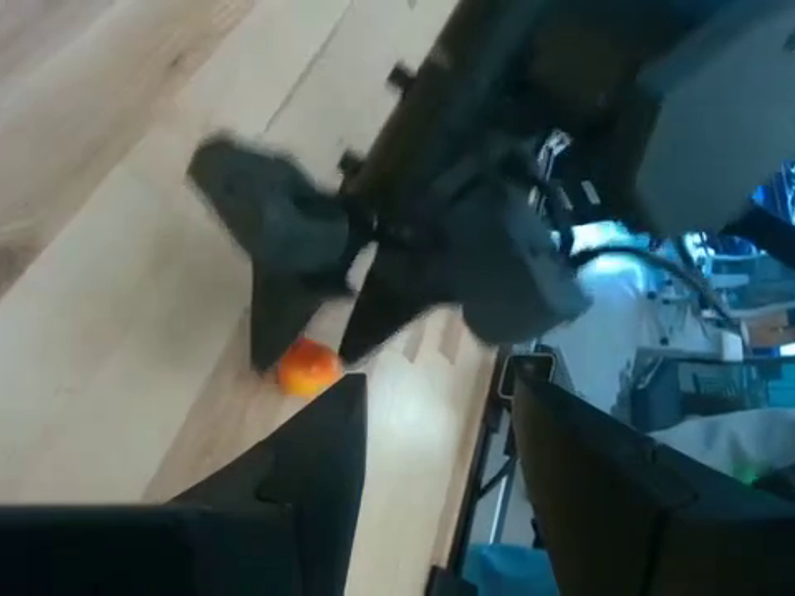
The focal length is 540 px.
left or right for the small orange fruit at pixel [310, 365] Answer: Left, as far as I can tell.
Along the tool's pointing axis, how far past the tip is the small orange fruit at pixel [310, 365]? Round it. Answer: Roughly 6 inches.
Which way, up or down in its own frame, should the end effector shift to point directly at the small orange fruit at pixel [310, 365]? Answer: Go down.
